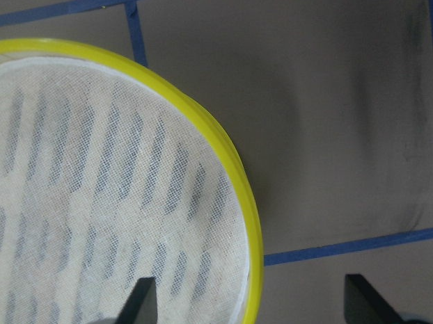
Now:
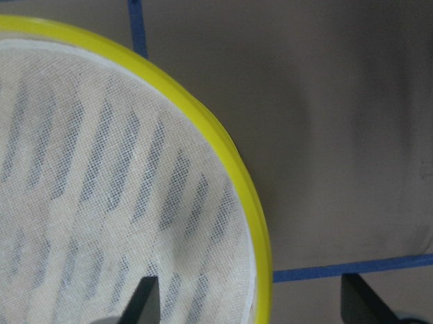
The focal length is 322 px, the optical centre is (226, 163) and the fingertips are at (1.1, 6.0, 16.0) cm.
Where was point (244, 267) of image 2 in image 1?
[241, 242]
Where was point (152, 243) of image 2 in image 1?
[159, 226]
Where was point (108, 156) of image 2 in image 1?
[118, 152]
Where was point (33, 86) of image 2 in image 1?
[51, 96]
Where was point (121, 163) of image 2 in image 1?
[129, 158]
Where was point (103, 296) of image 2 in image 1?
[119, 275]
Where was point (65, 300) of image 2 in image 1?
[86, 280]
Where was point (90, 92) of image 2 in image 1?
[99, 97]
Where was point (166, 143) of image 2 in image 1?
[167, 138]
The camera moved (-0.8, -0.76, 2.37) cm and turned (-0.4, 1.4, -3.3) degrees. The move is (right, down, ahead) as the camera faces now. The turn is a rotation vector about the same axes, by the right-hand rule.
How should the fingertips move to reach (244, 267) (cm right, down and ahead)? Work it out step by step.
In image 1: (241, 242)
Lens distortion: small
With the camera's turn undone = (241, 242) rotated by (0.4, -1.4, 3.3) degrees = (229, 240)
Disparity in y = 240 - 267 = -27 px
Pixels from centre = 240 - 163 = 77 px
Depth = (focal length * move down - pixels from centre * move ahead) / disparity = (322 * (-0.76) - 77 * 2.37) / (-27) = (-244.72 - 182.49) / (-27) = -427.21 / (-27) = 15.8 cm
Right of the camera = (x - centre x) * depth / focal length = (244 - 226) * 15.8 / 322 = 0.9 cm
Down from the camera = (y - centre y) * depth / focal length = (267 - 163) * 15.8 / 322 = 5.1 cm
From the fingertips = (right, down, depth) - fingertips = (0.9, 5.1, 15.8) - (1.1, 6.0, 16.0) = (-0.2, -0.9, -0.2) cm
Is that point where the fingertips would close? yes
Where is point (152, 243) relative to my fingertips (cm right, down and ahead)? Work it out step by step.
In image 1: (159, 226)
Lens distortion: small
With the camera's turn undone = (159, 226) rotated by (0.4, -1.4, 3.3) degrees = (147, 220)
Disparity in y = 220 - 243 = -23 px
Pixels from centre = 220 - 163 = 57 px
Depth = (focal length * move down - pixels from centre * move ahead) / disparity = (322 * (-0.76) - 57 * 2.37) / (-23) = (-244.72 - 135.09) / (-23) = -379.81 / (-23) = 16.5 cm
Right of the camera = (x - centre x) * depth / focal length = (152 - 226) * 16.5 / 322 = -3.8 cm
Down from the camera = (y - centre y) * depth / focal length = (243 - 163) * 16.5 / 322 = 4.1 cm
From the fingertips = (right, down, depth) - fingertips = (-3.8, 4.1, 16.5) - (1.1, 6.0, 16.0) = (-4.9, -1.9, 0.5) cm
Is that point where the fingertips would close? no
